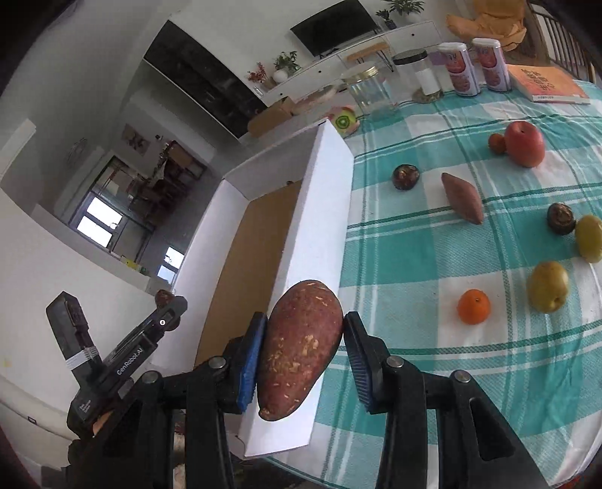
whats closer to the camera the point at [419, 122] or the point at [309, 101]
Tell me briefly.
The point at [419, 122] is the nearer one.
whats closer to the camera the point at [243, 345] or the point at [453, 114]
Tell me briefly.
The point at [243, 345] is the nearer one.
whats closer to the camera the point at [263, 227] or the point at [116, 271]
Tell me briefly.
The point at [263, 227] is the nearer one.
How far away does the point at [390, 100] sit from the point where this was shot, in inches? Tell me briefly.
It's about 15.5 inches away.
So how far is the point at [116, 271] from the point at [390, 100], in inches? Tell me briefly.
Somewhere around 126.2 inches.
